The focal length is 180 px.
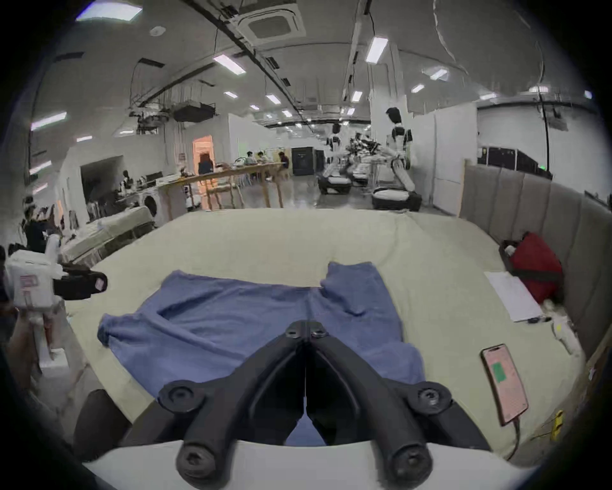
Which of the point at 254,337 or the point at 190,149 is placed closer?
the point at 254,337

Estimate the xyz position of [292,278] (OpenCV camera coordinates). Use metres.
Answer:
(-0.035, 0.085, 0.454)

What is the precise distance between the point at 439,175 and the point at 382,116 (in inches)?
133.85

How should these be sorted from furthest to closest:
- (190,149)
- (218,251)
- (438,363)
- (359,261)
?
(190,149)
(218,251)
(359,261)
(438,363)

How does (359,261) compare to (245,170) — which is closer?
(359,261)

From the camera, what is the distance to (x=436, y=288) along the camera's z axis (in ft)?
1.211

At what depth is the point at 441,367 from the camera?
19.6 cm

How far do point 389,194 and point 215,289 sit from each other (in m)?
2.376

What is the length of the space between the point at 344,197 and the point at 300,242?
10.370ft

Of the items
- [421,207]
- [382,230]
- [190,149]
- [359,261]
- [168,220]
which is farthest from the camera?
[190,149]

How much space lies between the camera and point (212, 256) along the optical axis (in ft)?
1.899

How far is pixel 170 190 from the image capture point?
7.000ft

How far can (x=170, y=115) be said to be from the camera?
167.44 inches

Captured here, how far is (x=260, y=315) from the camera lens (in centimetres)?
33.6

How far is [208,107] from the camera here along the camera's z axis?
4.978 m

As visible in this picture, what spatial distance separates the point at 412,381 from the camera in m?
0.181

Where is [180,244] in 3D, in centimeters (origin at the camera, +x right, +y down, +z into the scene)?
(-57.5, -0.4, 70.2)

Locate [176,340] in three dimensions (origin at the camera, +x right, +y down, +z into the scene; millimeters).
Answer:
(-246, 180, 254)

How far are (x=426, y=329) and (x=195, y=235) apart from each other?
961 mm

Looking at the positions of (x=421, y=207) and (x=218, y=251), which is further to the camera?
(x=421, y=207)

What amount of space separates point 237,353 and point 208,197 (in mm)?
3390

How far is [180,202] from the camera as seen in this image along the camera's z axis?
2.423 metres

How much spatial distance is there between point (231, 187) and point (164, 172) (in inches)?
229.64
